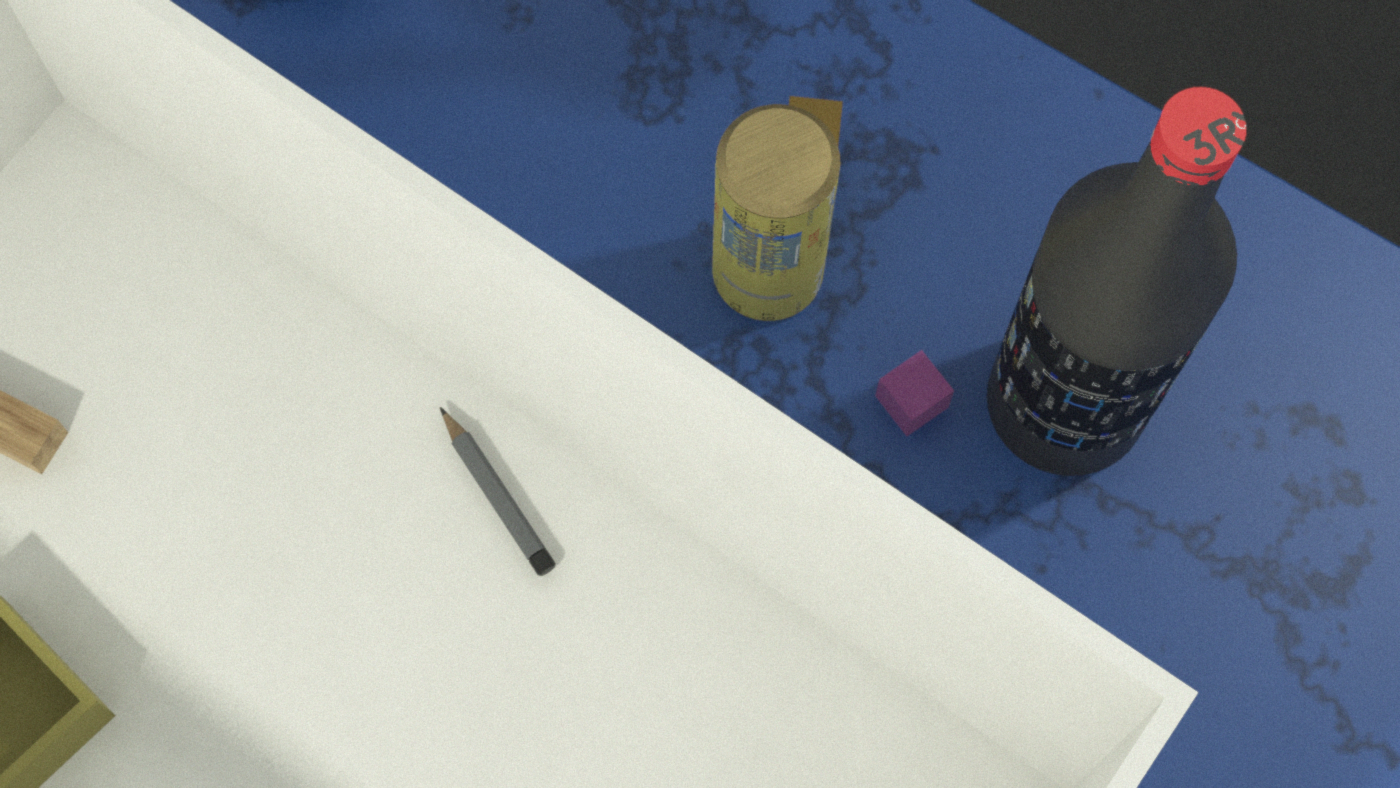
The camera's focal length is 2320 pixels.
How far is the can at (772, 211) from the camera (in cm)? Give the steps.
Physical size ≈ 5.2 cm
Opposite edges: (714, 210), (832, 214)
Size in the image = √((832 - 714)² + (214 - 210)²) = 118 px
Distance from the camera = focal length × physical size / size in the image = 2320 × 5.2 / 118 = 102.2 cm
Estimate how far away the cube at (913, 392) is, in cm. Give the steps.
Physical size ≈ 3.0 cm
Opposite edges: (888, 412), (939, 373)
Size in the image = √((939 - 888)² + (412 - 373)²) = 64 px
Distance from the camera = focal length × physical size / size in the image = 2320 × 3.0 / 64 = 108.8 cm
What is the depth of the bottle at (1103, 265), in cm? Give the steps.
Physical size ≈ 7.3 cm
Opposite edges: (1046, 230), (1206, 328)
Size in the image = √((1206 - 1046)² + (328 - 230)²) = 188 px
Distance from the camera = focal length × physical size / size in the image = 2320 × 7.3 / 188 = 90.1 cm
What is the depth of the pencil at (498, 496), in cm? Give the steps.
Physical size ≈ 9.5 cm
Opposite edges: (440, 407), (548, 572)
Size in the image = √((548 - 440)² + (572 - 407)²) = 197 px
Distance from the camera = focal length × physical size / size in the image = 2320 × 9.5 / 197 = 111.9 cm
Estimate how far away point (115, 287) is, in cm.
110.4
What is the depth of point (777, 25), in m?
1.154
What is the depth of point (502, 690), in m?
1.044
